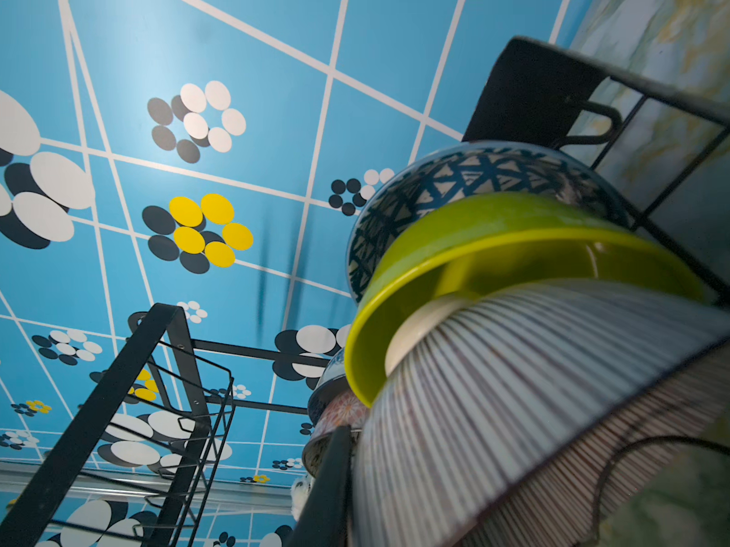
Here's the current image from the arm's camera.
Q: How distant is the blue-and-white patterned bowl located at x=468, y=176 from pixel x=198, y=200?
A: about 11.0 inches
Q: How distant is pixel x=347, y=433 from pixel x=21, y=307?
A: about 21.1 inches
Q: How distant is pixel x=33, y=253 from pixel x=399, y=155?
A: about 16.7 inches
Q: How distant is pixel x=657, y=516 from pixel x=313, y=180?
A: about 11.3 inches
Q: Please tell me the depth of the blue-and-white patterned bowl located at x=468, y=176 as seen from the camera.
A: about 4.5 inches
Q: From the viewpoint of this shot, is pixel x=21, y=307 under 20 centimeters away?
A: no
